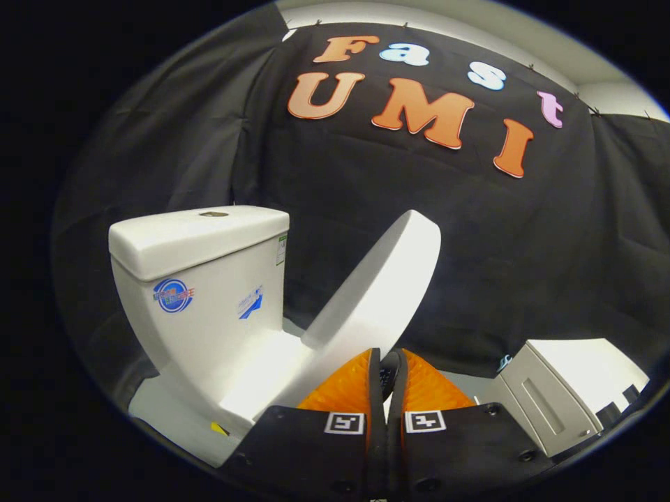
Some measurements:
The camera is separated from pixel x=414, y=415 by 5.8 centimetres.
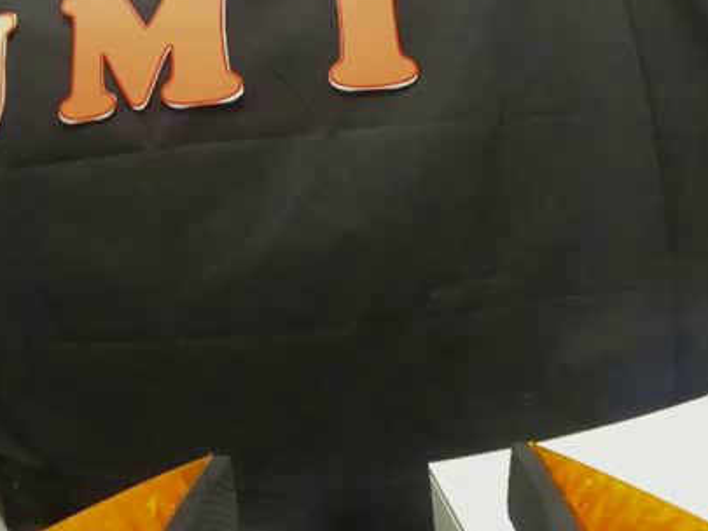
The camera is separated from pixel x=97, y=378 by 108.6 centimetres.
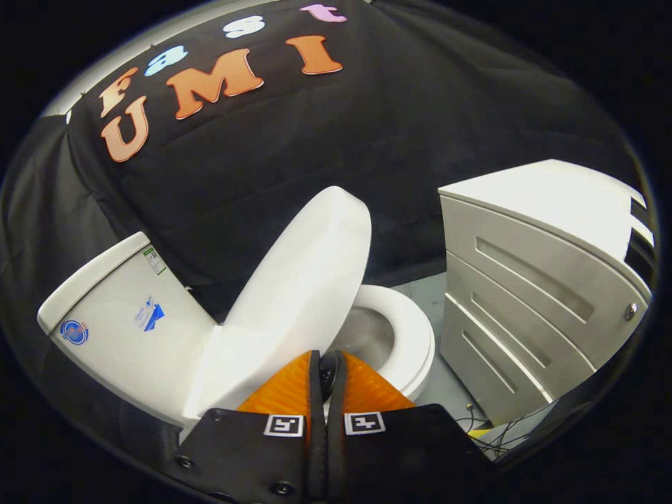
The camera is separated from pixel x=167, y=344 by 34.8 centimetres.
